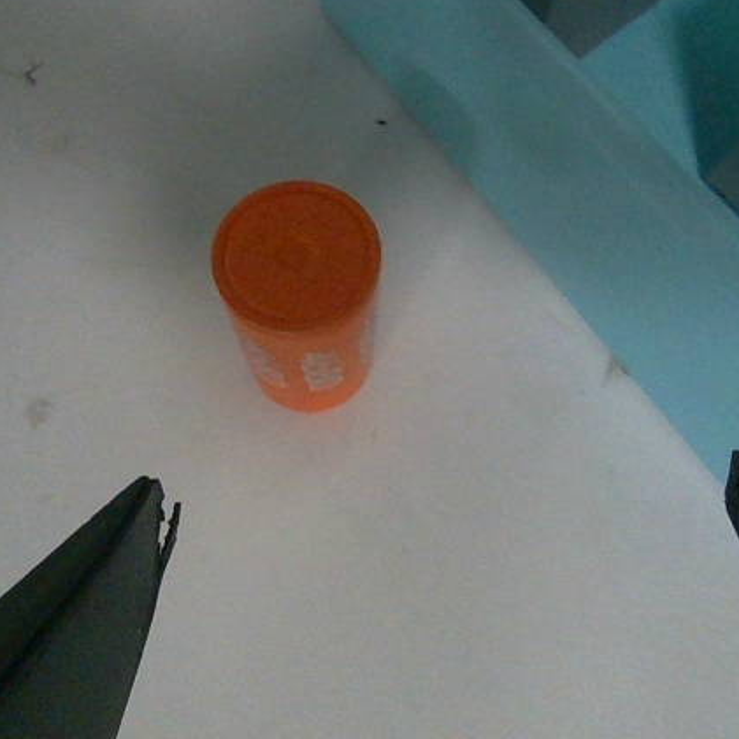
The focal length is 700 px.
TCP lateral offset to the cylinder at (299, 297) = 24 mm left
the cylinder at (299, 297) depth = 182 mm
